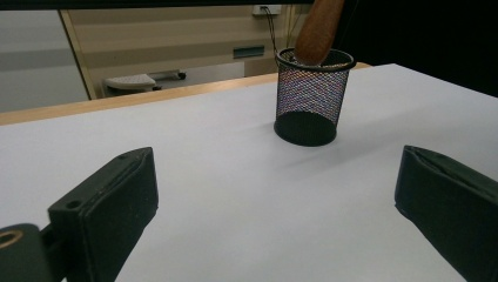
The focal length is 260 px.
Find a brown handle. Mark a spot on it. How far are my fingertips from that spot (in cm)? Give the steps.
Where the fingertips would meet: at (271, 157), depth ~ 11.4 cm
Brown handle: at (317, 33), depth ~ 21.5 cm
Ahead = object depth - fingertip depth = 21.5 - 11.4 = 10.1 cm
Right of the fingertips ~ 4.8 cm
Down from the fingertips ~ -9.9 cm
Total distance = sqrt(ahead**2 + right**2 + down**2) = sqrt(10.1**2 + 4.8**2 + (-9.9)**2) = 14.9 cm
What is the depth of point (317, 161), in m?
0.289
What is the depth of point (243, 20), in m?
1.441
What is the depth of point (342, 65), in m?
0.273
